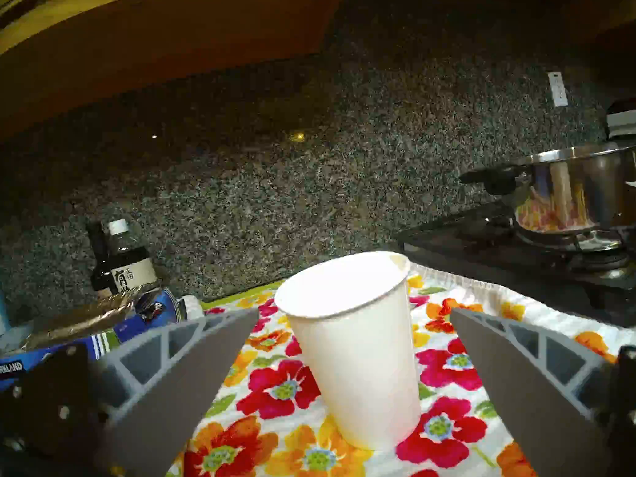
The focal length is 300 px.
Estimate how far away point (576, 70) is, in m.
0.889
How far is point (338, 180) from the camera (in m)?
0.668
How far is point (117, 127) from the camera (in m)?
0.522
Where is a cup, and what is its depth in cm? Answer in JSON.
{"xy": [353, 346], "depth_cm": 14.8}
